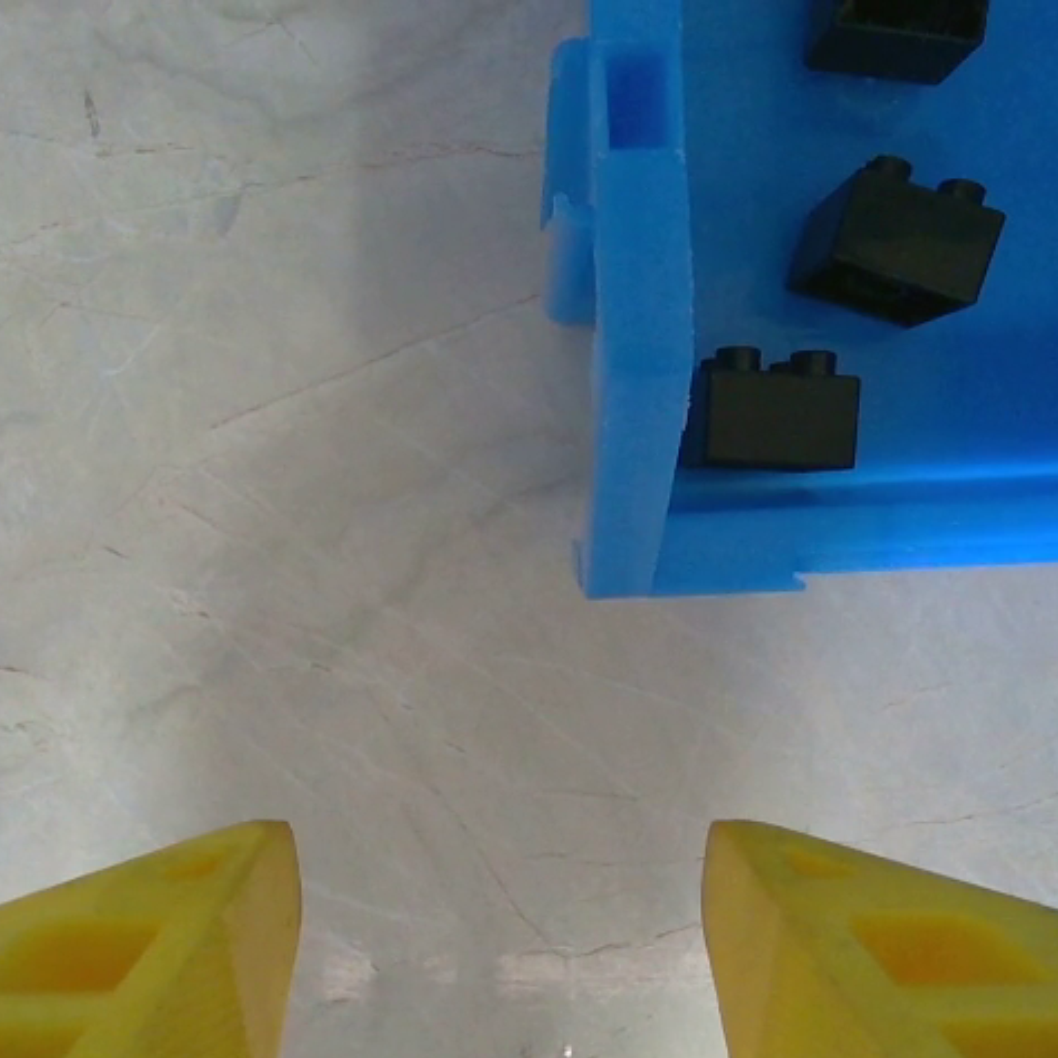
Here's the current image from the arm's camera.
Can you estimate how wide the black lego cube @ column 898, row 251 actually is? No need to be exact. Tell me briefly. Roughly 4 cm.
Which is more close to camera, the blue bin @ column 1043, row 422 or the black lego cube @ column 898, row 251? Tell me briefly. The black lego cube.
Not the pixel distance, the real one: how far is the blue bin @ column 1043, row 422 from the black lego cube @ column 898, row 251? No need to be exact. Tell me briefly. The distance is about 7 cm.
